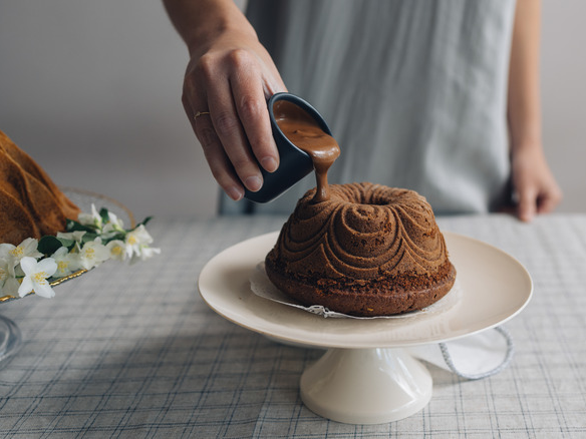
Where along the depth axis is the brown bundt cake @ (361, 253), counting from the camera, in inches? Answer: 27.9 inches
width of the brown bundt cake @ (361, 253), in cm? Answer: 15.7 centimetres
